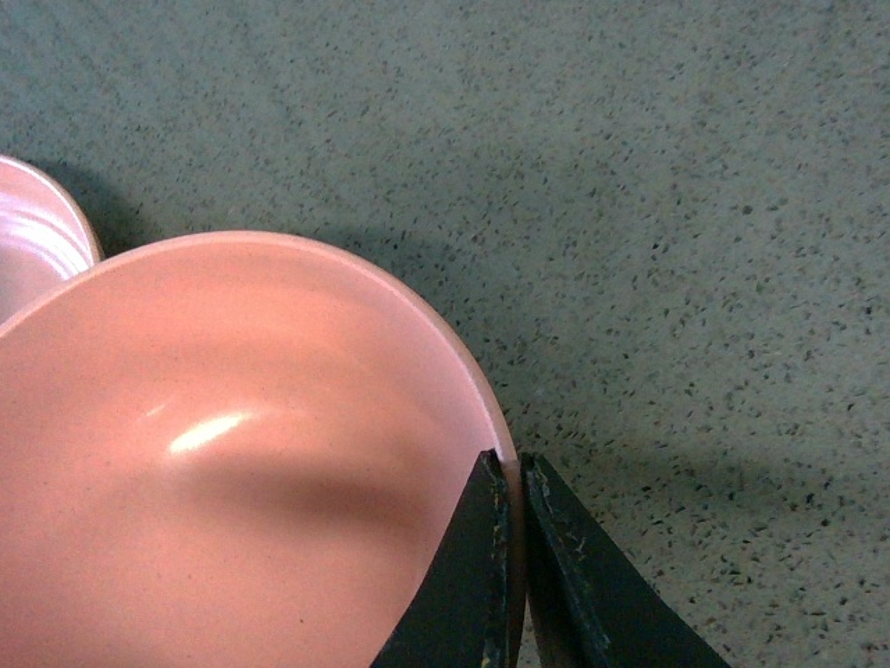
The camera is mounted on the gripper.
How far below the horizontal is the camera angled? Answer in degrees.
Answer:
About 66°.
